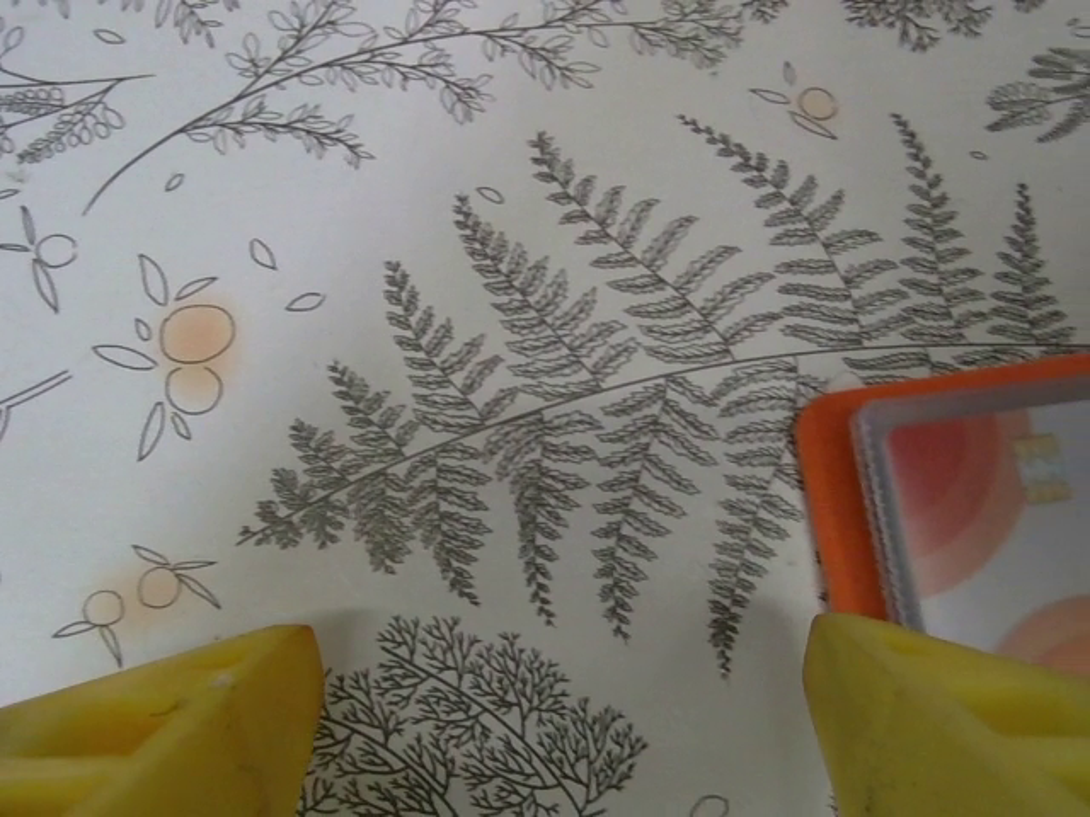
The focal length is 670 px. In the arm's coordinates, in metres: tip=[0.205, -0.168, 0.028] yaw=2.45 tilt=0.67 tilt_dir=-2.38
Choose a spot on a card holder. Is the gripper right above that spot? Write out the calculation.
Card holder: pixel (833, 511)
Spot straight below the gripper: (554, 638)
Gap right in the image ≈ 0.048 m
Gap up in the image ≈ 0.020 m
Image right, in the arm's axes = (cos(yaw), sin(yaw)) = (cos(2.45), sin(2.45)) = (-0.770, 0.638)
Image up, in the arm's axes = (-sin(yaw), cos(yaw)) = (-0.638, -0.770)
Move = gap right * image right + gap up * image up = 0.048 * (-0.770, 0.638) + 0.020 * (-0.638, -0.770) = (-0.050, 0.015) m
New position = tip + move = (0.205, -0.168) + (-0.050, 0.015) = (0.155, -0.153) m
Distance to move = sqrt((-0.050)^2 + 0.015^2) = 0.052 m
Lined up (within 0.02 m)? 0.052 >= 0.02, so no
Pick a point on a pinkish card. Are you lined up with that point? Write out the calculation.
Pinkish card: pixel (971, 511)
Spot straight below the gripper: (554, 638)
Gap right in the image ≈ 0.069 m
Gap up in the image ≈ 0.020 m
Image right, in the arm's axes = (cos(yaw), sin(yaw)) = (cos(2.45), sin(2.45)) = (-0.770, 0.638)
Image up, in the arm's axes = (-sin(yaw), cos(yaw)) = (-0.638, -0.770)
Move = gap right * image right + gap up * image up = 0.069 * (-0.770, 0.638) + 0.020 * (-0.638, -0.770) = (-0.066, 0.029) m
New position = tip + move = (0.205, -0.168) + (-0.066, 0.029) = (0.139, -0.139) m
Distance to move = sqrt((-0.066)^2 + 0.029^2) = 0.072 m
Lined up (within 0.02 m)? 0.072 >= 0.02, so no
